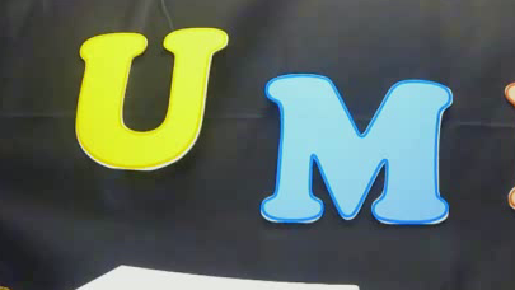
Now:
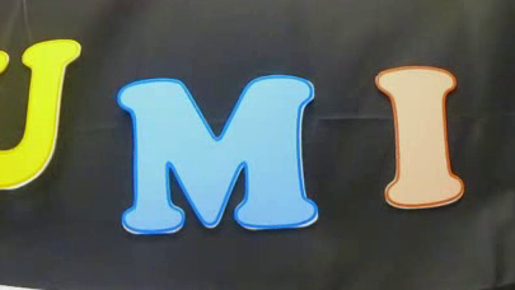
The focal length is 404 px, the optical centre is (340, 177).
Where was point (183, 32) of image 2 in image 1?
[330, 32]
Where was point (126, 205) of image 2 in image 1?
[267, 193]
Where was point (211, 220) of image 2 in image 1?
[349, 212]
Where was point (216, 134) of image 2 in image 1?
[361, 131]
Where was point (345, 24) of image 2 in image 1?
[477, 36]
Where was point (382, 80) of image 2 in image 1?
[510, 92]
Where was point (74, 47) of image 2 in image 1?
[221, 37]
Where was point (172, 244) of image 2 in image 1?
[307, 234]
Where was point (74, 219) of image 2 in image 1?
[210, 204]
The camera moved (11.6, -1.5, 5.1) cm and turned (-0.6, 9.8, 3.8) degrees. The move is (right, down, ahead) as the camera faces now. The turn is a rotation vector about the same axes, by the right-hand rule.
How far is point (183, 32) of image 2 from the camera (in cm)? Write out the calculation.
In image 1: (330, 32)
Lens distortion: too large to triangulate
Depth by eye ≈ 62.0 cm
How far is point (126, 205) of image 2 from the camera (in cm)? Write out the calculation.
In image 1: (267, 193)
Lens distortion: too large to triangulate
Depth by eye ≈ 60.2 cm
